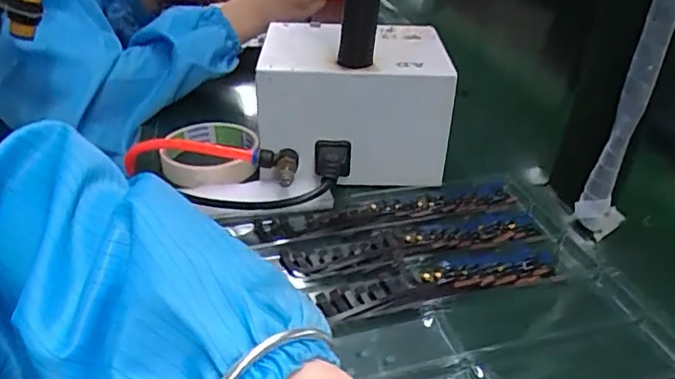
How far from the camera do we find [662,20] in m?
0.35

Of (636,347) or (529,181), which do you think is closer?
(636,347)

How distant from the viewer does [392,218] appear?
42.8 cm

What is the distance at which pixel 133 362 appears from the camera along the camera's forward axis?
181 mm

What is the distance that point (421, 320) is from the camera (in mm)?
342

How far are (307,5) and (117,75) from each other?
0.763 feet

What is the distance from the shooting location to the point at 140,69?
561 mm

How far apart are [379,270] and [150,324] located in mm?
214

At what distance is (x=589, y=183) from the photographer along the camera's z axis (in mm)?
418

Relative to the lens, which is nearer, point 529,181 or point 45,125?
point 45,125

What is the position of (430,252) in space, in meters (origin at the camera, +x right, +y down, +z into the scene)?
(0.066, 0.044, 0.395)

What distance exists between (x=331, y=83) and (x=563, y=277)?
21.6cm

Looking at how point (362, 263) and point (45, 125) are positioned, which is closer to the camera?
point (45, 125)

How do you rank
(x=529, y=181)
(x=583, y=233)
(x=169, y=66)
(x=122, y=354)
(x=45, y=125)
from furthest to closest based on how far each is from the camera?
(x=169, y=66), (x=529, y=181), (x=583, y=233), (x=45, y=125), (x=122, y=354)

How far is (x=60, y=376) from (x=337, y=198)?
0.926 ft

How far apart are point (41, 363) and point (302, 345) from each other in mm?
90

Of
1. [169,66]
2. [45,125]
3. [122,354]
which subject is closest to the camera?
[122,354]

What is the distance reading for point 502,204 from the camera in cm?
45.3

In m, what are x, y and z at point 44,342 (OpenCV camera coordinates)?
(-0.101, 0.053, 0.192)

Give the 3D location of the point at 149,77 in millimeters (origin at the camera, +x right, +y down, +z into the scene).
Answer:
(-191, -114, 566)

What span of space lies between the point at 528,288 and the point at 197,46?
0.41 m

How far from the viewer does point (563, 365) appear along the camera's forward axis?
0.32 m

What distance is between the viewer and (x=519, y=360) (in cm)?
31.8
